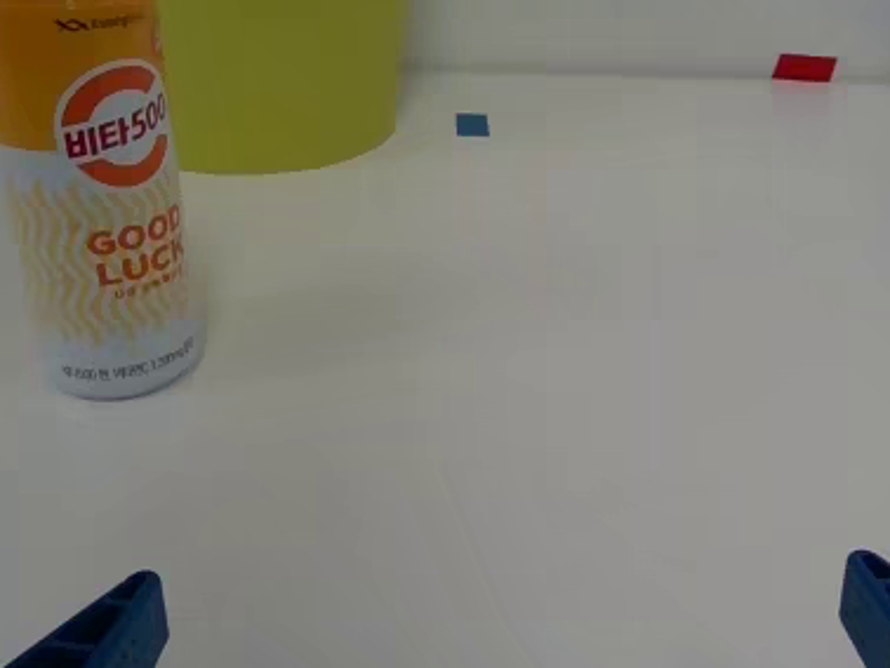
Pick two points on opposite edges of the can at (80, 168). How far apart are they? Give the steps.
True size ~ 4.7 cm
Endpoints: (3, 182), (172, 152)
Size in the image = sqrt((172 - 3)**2 + (182 - 152)**2) = 172 px
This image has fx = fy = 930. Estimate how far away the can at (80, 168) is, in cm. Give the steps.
Depth = focal length * true size / size in the image = 930 * 4.7 / 172 = 25.4 cm
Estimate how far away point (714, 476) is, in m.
0.284
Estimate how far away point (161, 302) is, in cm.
29.3
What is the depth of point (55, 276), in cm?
27.3
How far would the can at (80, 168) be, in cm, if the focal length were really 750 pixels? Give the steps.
Depth = focal length * true size / size in the image = 750 * 4.7 / 172 = 20.5 cm
